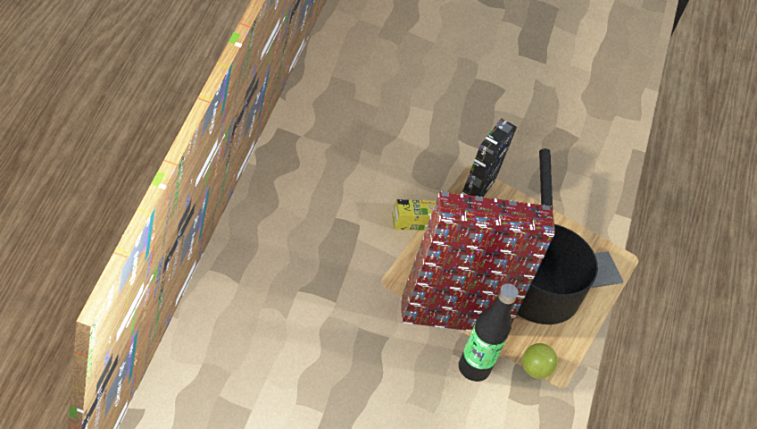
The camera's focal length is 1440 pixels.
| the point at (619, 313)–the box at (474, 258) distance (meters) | 1.6 |
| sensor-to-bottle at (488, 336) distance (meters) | 2.5 |
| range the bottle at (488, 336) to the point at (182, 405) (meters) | 0.5 |
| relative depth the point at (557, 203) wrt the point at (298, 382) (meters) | 0.4 |
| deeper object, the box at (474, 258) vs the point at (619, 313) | point at (619, 313) |
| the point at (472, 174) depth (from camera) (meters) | 2.8 |
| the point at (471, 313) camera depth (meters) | 2.6 |
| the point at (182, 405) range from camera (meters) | 2.4 |
